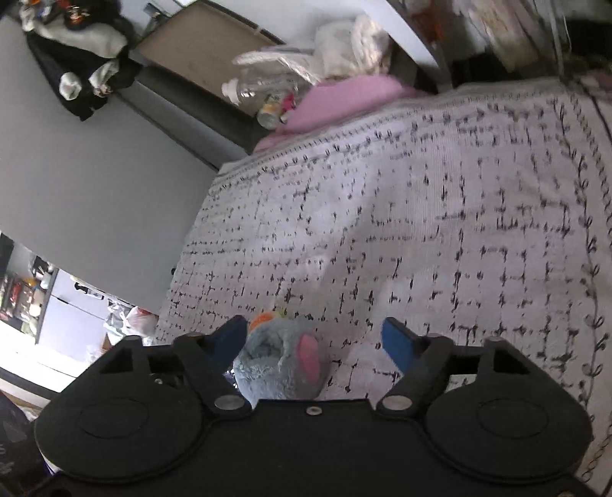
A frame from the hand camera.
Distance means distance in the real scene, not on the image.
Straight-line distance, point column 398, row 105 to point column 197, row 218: 48.3 centimetres.
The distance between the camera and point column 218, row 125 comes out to 64.1 centimetres.
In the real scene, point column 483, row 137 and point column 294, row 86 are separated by 50.4 centimetres, point to point.
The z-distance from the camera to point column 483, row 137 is 24.8 centimetres.
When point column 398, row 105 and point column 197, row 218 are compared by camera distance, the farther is point column 197, row 218.
